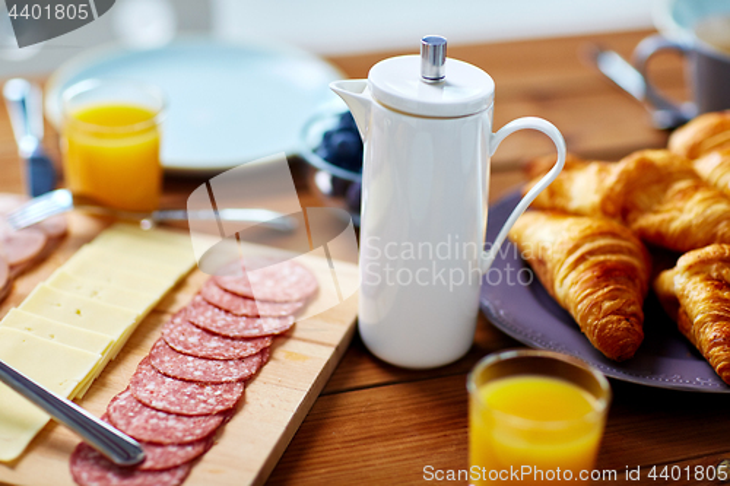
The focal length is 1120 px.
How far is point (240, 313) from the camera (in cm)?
73.6
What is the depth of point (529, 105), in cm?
104.6
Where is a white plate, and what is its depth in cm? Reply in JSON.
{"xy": [215, 97], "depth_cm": 99.9}
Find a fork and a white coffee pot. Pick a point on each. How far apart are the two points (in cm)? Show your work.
Fork: at (145, 219), depth ≈ 83.7 cm
White coffee pot: at (427, 200), depth ≈ 64.9 cm
Gap in the image plane ≈ 20.1 cm
Depth gap = 83.7 − 64.9 = 18.8 cm
Distance = √(gap in the image plane² + depth gap²) = √(20.1² + 18.8²) = 27.5 cm
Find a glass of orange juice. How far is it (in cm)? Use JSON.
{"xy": [535, 418], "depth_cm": 58.4}
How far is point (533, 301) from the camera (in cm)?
73.8
